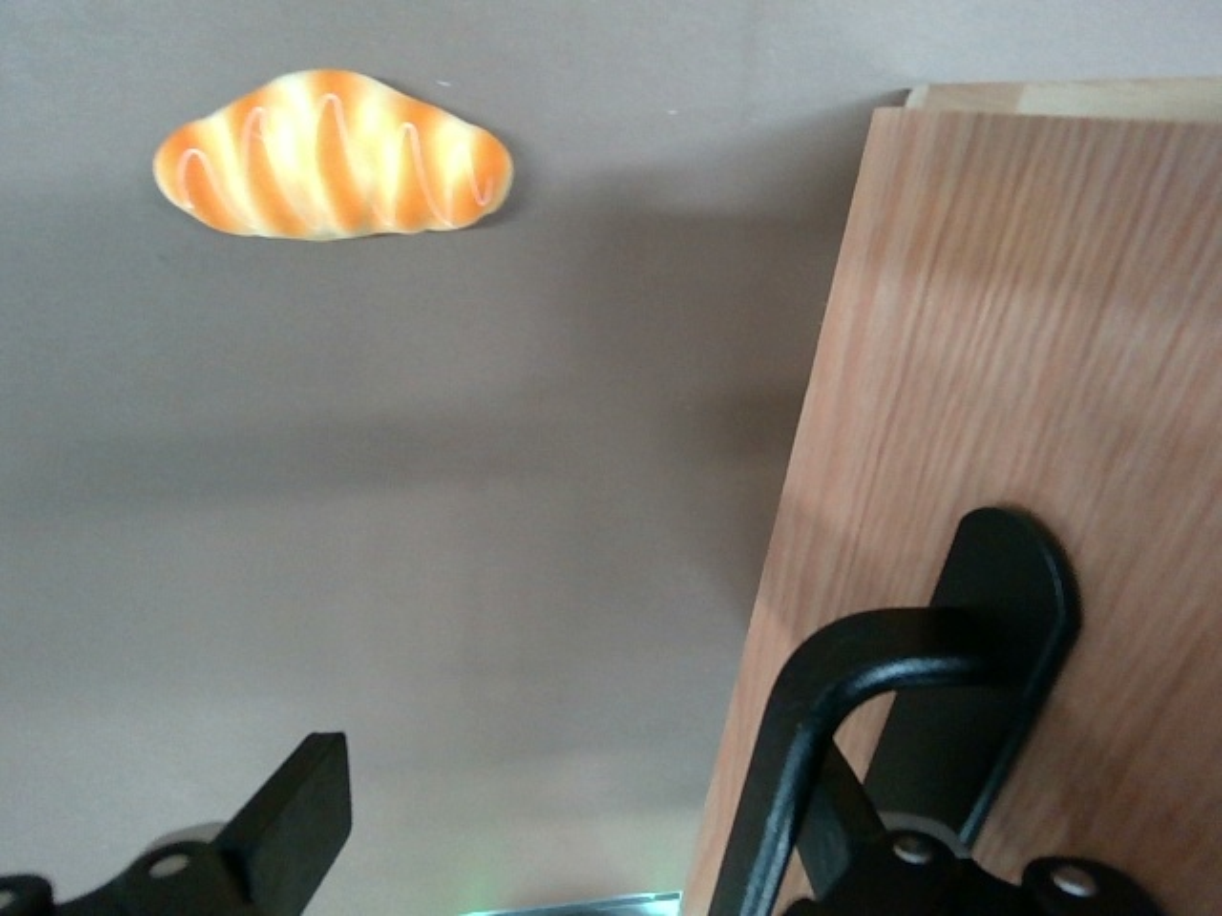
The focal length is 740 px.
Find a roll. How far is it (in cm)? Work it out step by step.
Location: (331, 157)
Edges: (155, 154), (508, 154)
Span in the image = 508 - 155 = 353 px
Real span ≈ 13.4 cm
Distance = focal length * real span / span in the image = 740 * 13.4 / 353 = 28.1 cm
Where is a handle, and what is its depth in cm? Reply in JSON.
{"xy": [894, 653], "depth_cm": 12.8}
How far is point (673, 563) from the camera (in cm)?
42.7
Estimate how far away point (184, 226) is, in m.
0.315
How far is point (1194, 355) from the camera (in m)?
0.103
